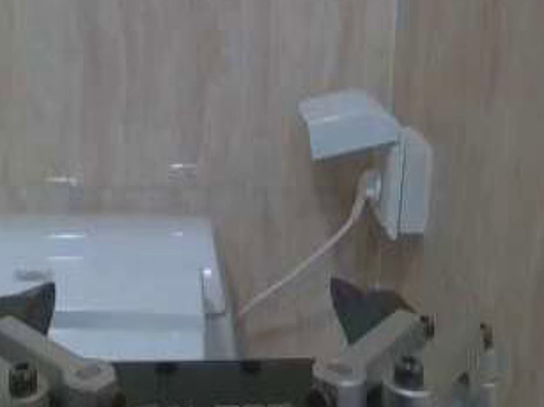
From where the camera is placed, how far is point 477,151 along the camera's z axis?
25.53 inches

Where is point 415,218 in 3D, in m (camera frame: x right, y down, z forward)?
(0.172, 0.012, 0.753)

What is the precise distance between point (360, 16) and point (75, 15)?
407mm

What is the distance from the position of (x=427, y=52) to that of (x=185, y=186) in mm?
361

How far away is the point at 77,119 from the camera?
2.630ft

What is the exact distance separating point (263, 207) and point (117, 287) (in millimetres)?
318

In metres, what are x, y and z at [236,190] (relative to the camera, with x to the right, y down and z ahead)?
(-0.056, -0.016, 0.870)

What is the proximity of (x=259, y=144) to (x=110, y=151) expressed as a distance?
8.67 inches

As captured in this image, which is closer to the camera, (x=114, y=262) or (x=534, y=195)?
(x=534, y=195)

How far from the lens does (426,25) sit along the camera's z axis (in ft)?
2.454

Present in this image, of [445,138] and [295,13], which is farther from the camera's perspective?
[295,13]

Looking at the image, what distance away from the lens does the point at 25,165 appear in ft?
2.641

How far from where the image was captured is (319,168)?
882mm

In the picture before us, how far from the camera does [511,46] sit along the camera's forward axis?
1.938 ft

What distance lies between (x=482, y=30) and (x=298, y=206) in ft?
1.142

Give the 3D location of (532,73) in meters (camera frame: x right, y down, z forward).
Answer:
(0.235, -0.091, 0.565)

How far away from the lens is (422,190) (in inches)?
29.25

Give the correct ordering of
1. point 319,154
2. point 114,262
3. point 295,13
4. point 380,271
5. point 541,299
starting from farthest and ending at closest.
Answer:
point 380,271 > point 295,13 > point 319,154 > point 114,262 > point 541,299

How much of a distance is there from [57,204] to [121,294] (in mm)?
286

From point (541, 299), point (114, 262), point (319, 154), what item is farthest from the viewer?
point (319, 154)

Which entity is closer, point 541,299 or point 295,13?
point 541,299

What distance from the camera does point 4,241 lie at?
677 mm

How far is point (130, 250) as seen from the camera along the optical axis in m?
0.682
